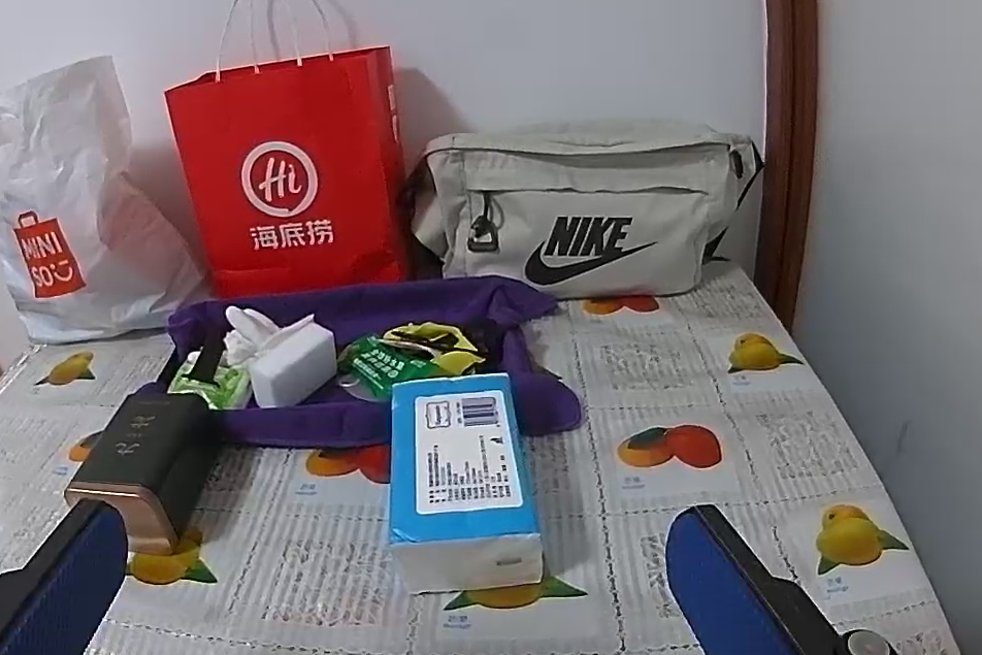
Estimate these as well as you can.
Prompt: With 12 o'clock as straight ahead, which is closer to the direction of the purple cloth bag at (335, 420) for a viewer in front of the camera looking back at it: 3 o'clock or 9 o'clock?
Response: 3 o'clock

Prompt: The purple cloth bag at (335, 420) lands on which side, left or right, if the image is flipped top-to-bottom?
Response: left

